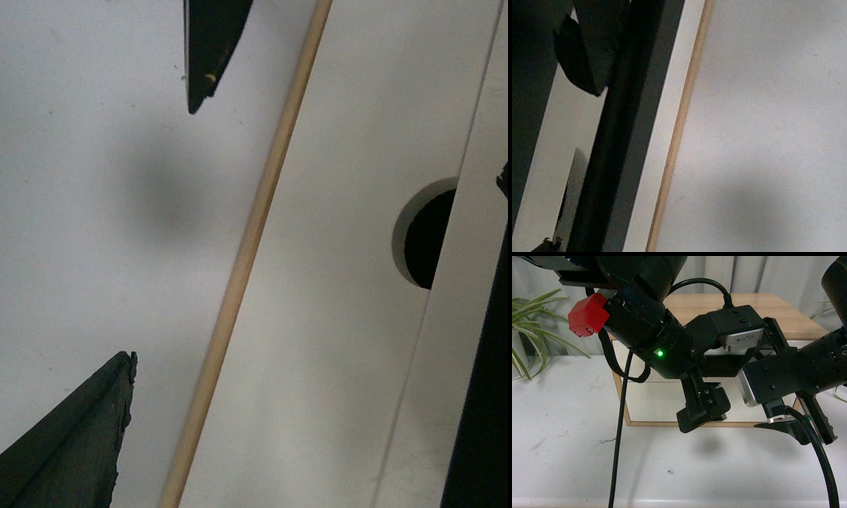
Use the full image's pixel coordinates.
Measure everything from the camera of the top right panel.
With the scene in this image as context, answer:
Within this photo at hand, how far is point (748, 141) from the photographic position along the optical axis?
243 mm

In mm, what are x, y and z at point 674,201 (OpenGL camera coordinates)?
(-3, -43, -247)

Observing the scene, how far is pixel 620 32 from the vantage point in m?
0.087

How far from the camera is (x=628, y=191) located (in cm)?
9.1

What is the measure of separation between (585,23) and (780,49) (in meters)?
0.181

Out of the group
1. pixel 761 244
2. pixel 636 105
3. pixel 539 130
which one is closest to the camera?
pixel 636 105

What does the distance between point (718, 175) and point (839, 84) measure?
3.24 inches

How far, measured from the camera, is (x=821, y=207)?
0.227 metres

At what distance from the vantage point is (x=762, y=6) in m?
0.256

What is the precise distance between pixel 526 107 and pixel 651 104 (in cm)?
3.5

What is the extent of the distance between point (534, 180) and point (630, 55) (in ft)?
0.177

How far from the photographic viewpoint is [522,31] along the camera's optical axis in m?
0.101

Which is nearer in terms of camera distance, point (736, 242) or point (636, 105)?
point (636, 105)

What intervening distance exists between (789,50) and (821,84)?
2.6 centimetres

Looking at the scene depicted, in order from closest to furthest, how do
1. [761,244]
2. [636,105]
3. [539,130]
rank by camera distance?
[636,105]
[539,130]
[761,244]

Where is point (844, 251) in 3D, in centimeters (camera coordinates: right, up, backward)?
(8.5, -6.5, -22.0)

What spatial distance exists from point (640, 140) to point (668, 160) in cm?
15.5

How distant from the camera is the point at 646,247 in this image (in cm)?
24.1

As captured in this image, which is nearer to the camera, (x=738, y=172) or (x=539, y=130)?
(x=539, y=130)

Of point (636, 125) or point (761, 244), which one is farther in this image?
point (761, 244)

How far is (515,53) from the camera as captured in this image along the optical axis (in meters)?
0.100

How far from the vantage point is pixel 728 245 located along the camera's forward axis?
235mm

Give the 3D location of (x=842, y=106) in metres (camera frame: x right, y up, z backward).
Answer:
(0.088, 0.010, -0.234)
